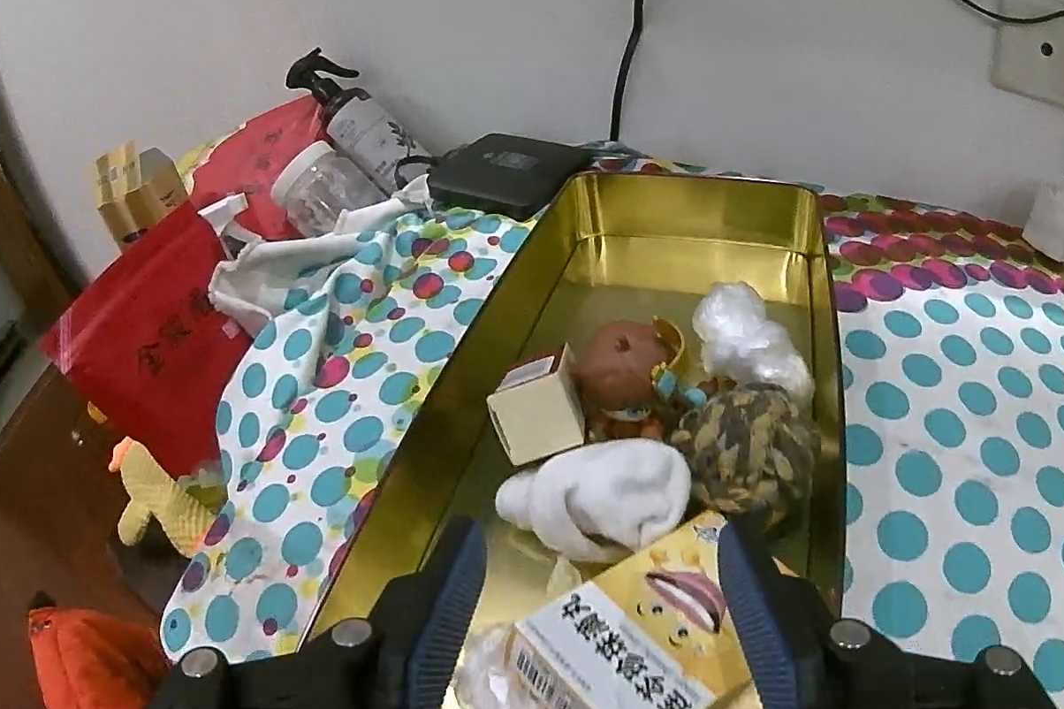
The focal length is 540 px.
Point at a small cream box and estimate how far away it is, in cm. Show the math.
Pixel: (539, 408)
Opposite edges: (494, 428), (577, 394)
Size in the image = sqrt((577 - 494)^2 + (428 - 394)^2) = 90 px
Physical size ≈ 3.3 cm
Distance = focal length * physical size / size in the image = 540 * 3.3 / 90 = 19.8 cm
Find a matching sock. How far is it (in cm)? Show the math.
Pixel: (601, 497)
Opposite edges: (530, 531), (686, 466)
Size in the image = sqrt((686 - 530)^2 + (531 - 466)^2) = 169 px
Physical size ≈ 6.0 cm
Distance = focal length * physical size / size in the image = 540 * 6.0 / 169 = 19.2 cm
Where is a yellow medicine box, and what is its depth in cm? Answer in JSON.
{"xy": [623, 665], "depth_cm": 12.5}
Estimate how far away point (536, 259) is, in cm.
29.3
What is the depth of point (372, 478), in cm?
25.0
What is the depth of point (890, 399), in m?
0.248
